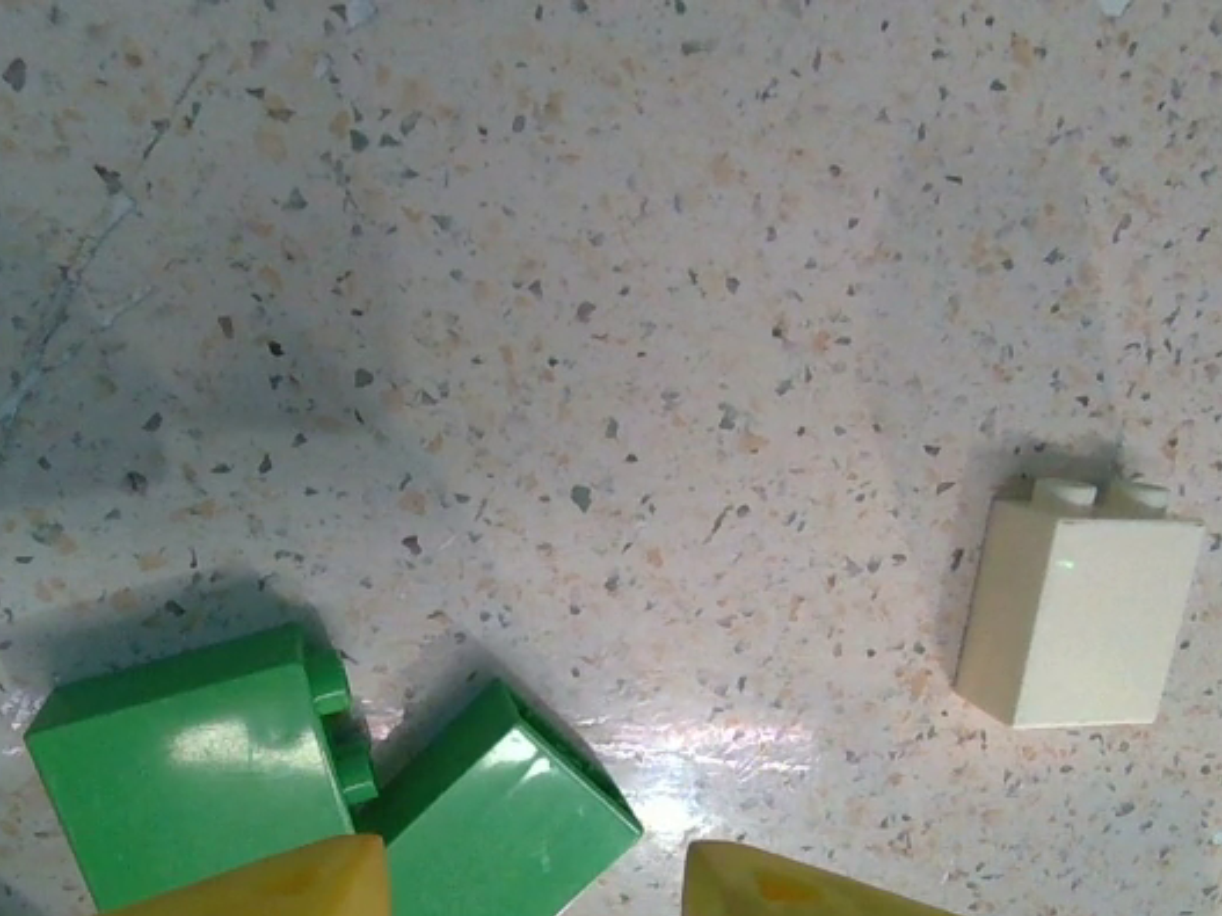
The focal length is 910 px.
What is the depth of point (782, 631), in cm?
16.0
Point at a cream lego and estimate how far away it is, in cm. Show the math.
Position in the image: (1077, 608)
Opposite edges: (976, 585), (1182, 629)
Apparent size = √((1182 - 976)² + (629 - 585)²) = 211 px
Real size ≈ 3.6 cm
Depth = focal length × real size / apparent size = 910 × 3.6 / 211 = 15.5 cm
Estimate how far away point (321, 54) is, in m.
0.120
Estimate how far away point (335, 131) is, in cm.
12.3
